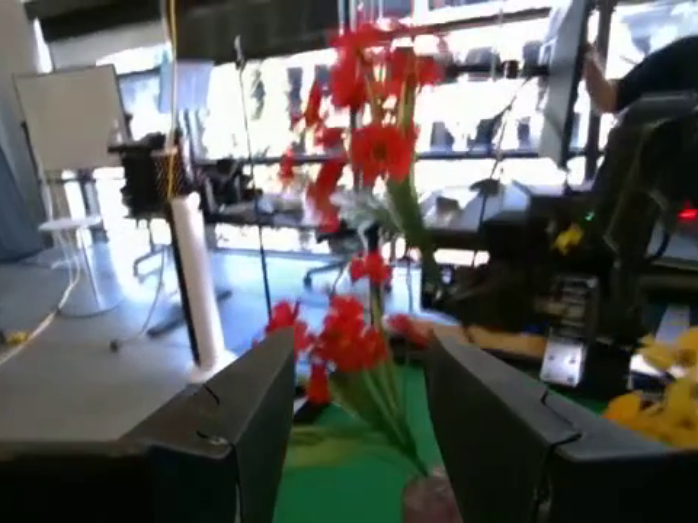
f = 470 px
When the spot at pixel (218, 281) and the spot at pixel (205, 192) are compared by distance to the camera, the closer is the spot at pixel (205, 192).
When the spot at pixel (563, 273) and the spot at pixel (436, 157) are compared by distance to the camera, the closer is the spot at pixel (563, 273).
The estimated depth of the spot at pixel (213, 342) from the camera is 2.3m.
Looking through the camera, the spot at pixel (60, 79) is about 3.6m away.
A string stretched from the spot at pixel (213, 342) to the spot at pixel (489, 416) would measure 2.3m.
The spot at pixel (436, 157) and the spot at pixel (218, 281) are 1.9m apart.
